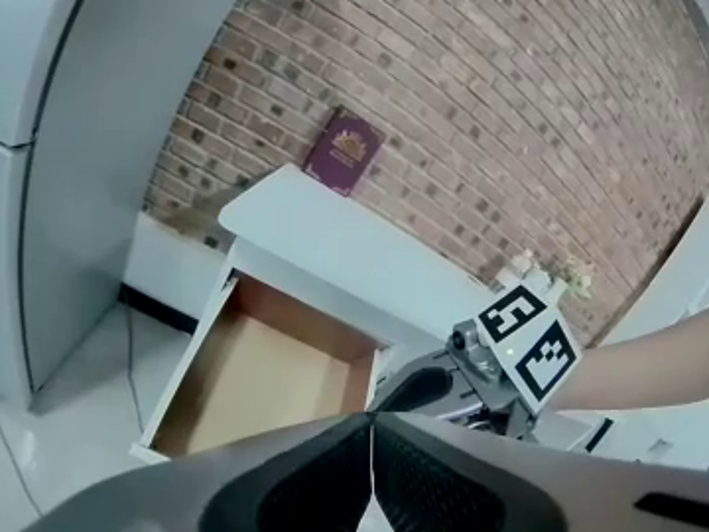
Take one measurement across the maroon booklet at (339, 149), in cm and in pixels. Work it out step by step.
Real span ~ 15.7 cm
Opposite edges: (319, 137), (366, 166)
Span in pixels = sqrt((366 - 319)**2 + (166 - 137)**2) = 55 px
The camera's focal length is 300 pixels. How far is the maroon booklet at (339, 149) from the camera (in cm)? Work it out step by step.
Distance = focal length * real span / span in pixels = 300 * 15.7 / 55 = 85.6 cm
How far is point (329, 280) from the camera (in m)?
0.377
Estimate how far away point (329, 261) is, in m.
0.422
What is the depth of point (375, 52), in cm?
73.7
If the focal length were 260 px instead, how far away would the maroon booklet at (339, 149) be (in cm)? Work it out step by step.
Distance = focal length * real span / span in pixels = 260 * 15.7 / 55 = 74.2 cm
